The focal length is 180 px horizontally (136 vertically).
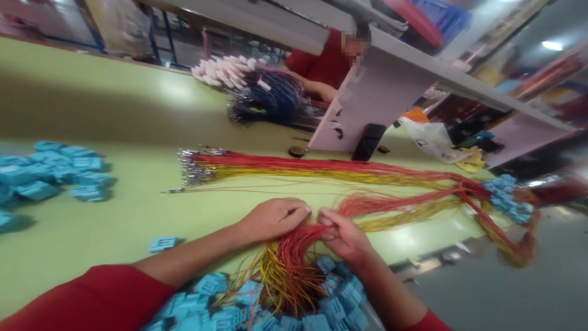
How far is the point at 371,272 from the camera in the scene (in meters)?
0.246

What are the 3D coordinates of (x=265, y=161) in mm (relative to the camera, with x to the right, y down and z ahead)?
(-68, -10, 459)

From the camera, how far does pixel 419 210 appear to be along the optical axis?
1.555ft

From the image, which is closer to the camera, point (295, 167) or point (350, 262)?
point (350, 262)

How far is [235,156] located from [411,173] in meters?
0.626

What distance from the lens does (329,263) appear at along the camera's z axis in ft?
0.901

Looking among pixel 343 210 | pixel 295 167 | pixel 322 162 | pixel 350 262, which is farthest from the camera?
pixel 322 162

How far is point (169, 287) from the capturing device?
0.644ft

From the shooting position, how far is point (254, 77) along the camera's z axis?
0.688m

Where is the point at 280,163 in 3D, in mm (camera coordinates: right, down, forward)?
(-32, -5, 470)

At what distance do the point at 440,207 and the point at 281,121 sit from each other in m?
0.661

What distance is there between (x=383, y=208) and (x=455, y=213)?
323 mm

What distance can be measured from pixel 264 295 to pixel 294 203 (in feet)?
0.580

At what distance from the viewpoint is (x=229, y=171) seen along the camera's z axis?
0.410 meters

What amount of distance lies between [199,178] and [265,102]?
440 millimetres

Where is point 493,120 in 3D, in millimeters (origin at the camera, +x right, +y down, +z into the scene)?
(1889, -571, 1526)

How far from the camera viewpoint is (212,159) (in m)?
0.418

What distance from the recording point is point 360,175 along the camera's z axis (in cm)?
52.2

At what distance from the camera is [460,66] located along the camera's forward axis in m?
0.308

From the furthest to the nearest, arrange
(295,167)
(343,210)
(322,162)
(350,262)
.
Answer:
1. (322,162)
2. (295,167)
3. (343,210)
4. (350,262)

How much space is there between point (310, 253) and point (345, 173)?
0.300 metres

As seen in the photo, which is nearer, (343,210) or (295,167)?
(343,210)
